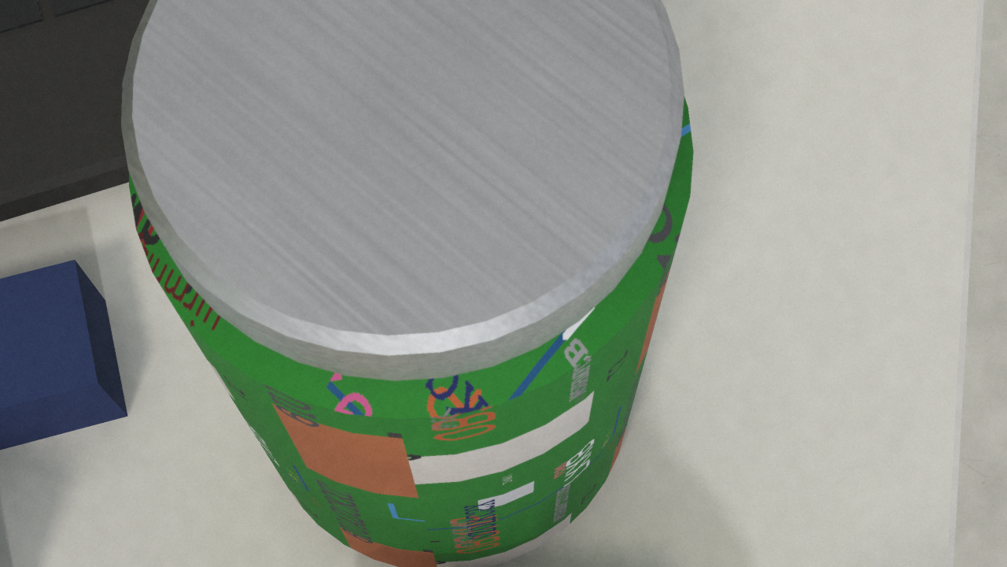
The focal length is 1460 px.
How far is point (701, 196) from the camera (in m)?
0.355
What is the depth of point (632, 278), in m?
0.205
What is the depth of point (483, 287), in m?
0.187
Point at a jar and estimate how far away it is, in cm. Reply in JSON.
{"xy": [417, 245], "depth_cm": 18.9}
